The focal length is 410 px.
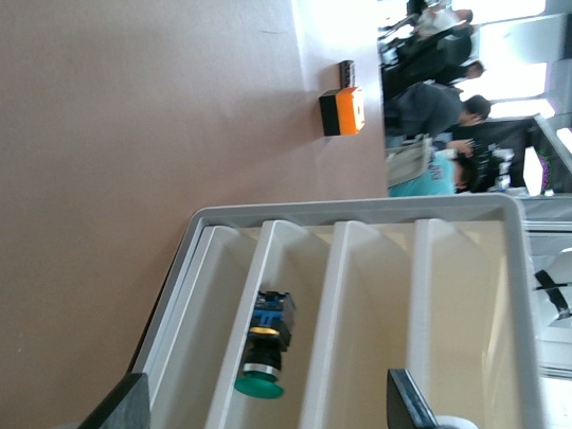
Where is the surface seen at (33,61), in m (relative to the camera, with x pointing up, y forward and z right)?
(0.094, 0.258, -0.156)

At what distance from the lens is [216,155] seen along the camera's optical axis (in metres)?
0.45

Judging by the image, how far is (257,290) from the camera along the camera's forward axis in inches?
13.13

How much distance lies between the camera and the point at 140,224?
1.126 feet

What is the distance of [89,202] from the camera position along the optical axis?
29.6 cm

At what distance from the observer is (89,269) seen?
0.967 feet

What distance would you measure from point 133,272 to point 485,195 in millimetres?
286

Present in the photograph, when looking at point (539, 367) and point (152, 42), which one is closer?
point (539, 367)

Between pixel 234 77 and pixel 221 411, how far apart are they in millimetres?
366

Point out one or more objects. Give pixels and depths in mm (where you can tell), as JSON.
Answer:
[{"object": "button", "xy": [265, 346], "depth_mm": 312}, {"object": "drawer", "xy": [302, 295]}]

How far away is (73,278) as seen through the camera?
282mm

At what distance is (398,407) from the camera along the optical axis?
127 mm

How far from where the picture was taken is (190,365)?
348 millimetres

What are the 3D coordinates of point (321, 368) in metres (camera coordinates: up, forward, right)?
(-0.106, 0.278, 0.024)

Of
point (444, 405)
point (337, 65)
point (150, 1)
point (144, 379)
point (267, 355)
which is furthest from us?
point (337, 65)

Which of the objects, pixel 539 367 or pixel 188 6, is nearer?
pixel 539 367

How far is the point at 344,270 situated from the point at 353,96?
516 millimetres

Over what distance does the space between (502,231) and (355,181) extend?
777mm
